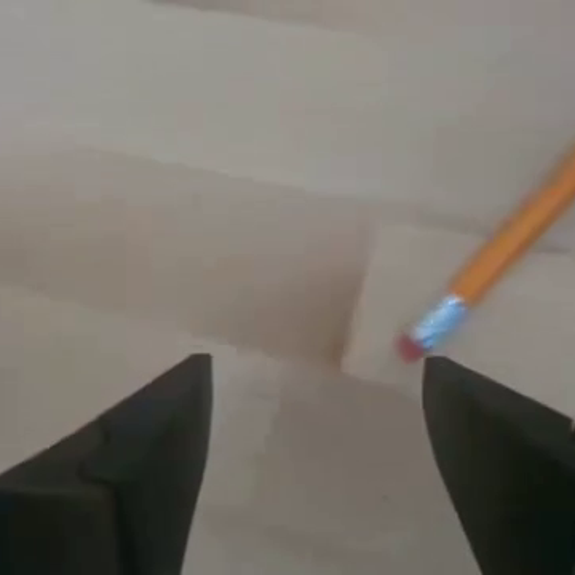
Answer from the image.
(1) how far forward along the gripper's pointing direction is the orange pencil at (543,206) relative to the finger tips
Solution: 0.040 metres from the fingertips.
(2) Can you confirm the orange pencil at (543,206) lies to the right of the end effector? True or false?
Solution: true
